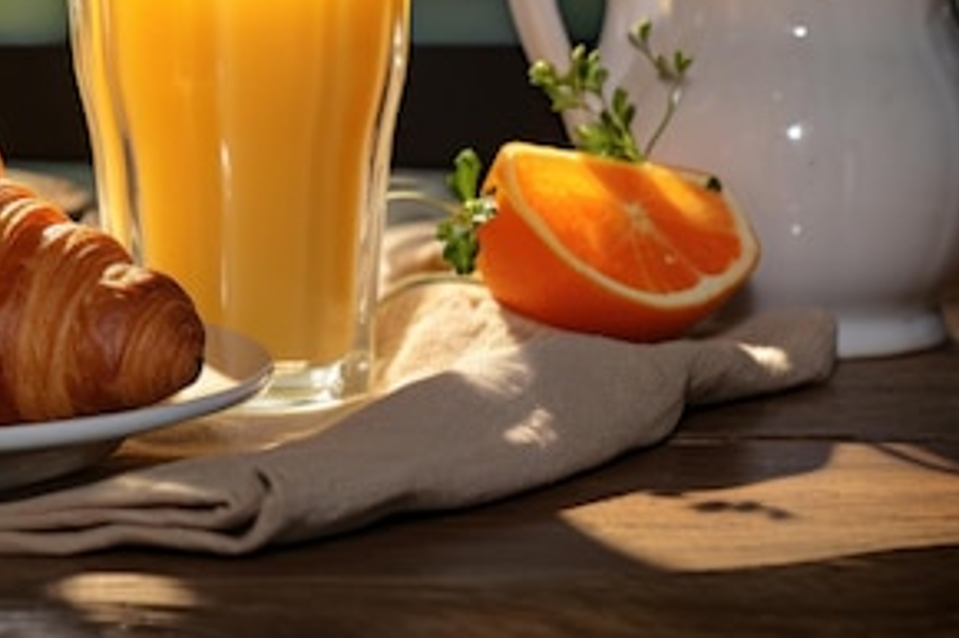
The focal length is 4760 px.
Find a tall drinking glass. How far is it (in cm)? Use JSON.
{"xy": [243, 24], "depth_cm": 102.7}
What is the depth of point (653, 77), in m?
1.099
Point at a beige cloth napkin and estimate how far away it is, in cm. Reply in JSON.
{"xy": [200, 471], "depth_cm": 88.7}
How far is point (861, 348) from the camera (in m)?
1.082
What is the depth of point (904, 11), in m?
1.083
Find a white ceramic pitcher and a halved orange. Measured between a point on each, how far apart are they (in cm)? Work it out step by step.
White ceramic pitcher: pixel (798, 71), depth ≈ 107.8 cm
Halved orange: pixel (610, 242), depth ≈ 104.0 cm
Offset in the image plane ≈ 6.0 cm
Depth offset = 107.8 - 104.0 = 3.8 cm
Total distance = sqrt(offset in the image plane^2 + depth offset^2) = sqrt(6.0^2 + 3.8^2) = 7.1 cm
